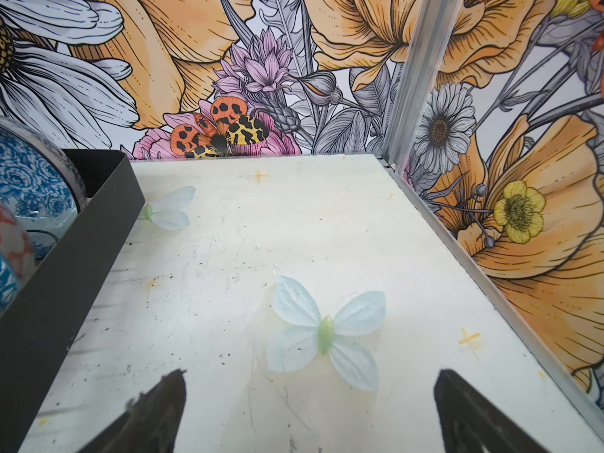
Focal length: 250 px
> At what distance from the camera does the floral bowl at pixel x=15, y=173 appear?
9.6 inches
> Report the depth value at the spot at x=87, y=124.
14.8 inches
> What's the camera depth reading for the rack wall at pixel x=73, y=242?
7.0 inches
> What's the range from the camera to the spot at x=56, y=38?
12.5 inches
> Please determine whether the spot at x=74, y=408 is closer to the camera than the spot at x=590, y=55. (yes/no)
yes
> Between the floral bowl at pixel x=15, y=173 and the rack wall at pixel x=73, y=242, how far is it?
5.4 inches
